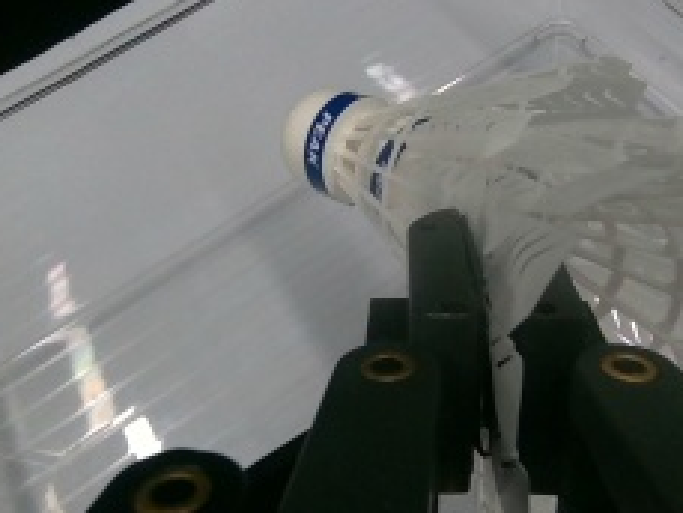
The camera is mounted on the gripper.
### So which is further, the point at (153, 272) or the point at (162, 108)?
point at (162, 108)

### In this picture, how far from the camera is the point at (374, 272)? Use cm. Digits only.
19.8

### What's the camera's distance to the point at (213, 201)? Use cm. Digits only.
22.7

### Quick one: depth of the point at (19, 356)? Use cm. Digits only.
21.6

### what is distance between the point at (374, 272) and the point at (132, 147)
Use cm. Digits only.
10.9

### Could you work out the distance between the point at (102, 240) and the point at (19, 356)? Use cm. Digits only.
4.4

